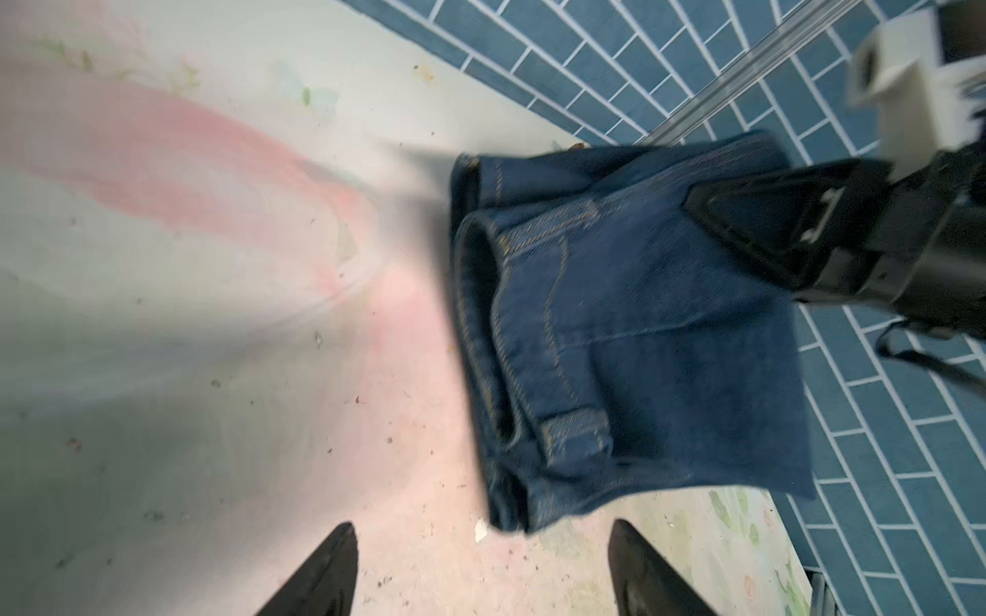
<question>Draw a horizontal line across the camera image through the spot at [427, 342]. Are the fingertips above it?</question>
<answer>No.</answer>
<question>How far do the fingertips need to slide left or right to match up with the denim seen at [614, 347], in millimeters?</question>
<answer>91 millimeters to the right to line up with the denim seen at [614, 347].</answer>
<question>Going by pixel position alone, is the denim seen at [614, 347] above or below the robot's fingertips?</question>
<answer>The denim seen at [614, 347] appears above the robot's fingertips in the camera image.</answer>
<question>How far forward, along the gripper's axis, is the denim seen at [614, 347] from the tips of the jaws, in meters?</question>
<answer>The denim seen at [614, 347]: 0.138 meters.</answer>
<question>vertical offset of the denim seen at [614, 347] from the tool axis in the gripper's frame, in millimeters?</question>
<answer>In gripper coordinates, the vertical correction needed to align with the denim seen at [614, 347] is 21 millimeters down.</answer>
